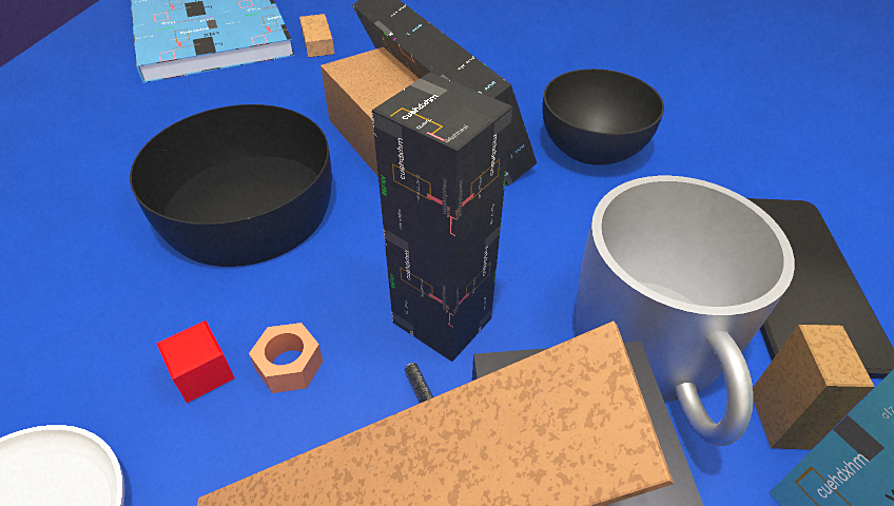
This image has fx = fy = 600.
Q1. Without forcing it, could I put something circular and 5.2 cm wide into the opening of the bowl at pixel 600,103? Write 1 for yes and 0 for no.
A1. 1

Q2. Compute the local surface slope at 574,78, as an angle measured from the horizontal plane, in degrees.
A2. 87

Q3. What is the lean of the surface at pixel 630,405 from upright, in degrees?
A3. 56

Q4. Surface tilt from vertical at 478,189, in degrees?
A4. 0

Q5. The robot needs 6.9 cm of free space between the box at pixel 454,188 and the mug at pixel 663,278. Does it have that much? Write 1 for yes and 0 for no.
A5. 0

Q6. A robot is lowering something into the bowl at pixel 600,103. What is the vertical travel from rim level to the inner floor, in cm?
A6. 4.3

